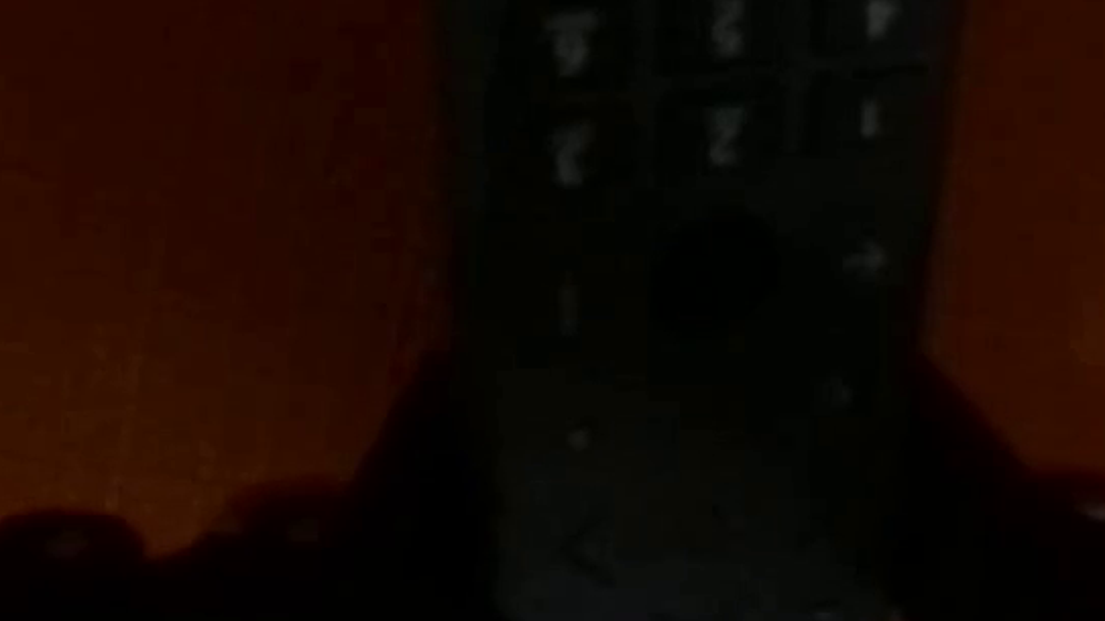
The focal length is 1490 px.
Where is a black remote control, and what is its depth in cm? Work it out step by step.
Location: (723, 76)
Edge pixels: (446, 140), (939, 140)
Apparent size = 939 - 446 = 493 px
True size ≈ 4.4 cm
Distance from the camera = focal length · true size / apparent size = 1490 · 4.4 / 493 = 13.3 cm
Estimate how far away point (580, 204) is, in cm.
12.7
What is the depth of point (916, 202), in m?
0.132
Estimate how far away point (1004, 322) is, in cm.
19.6
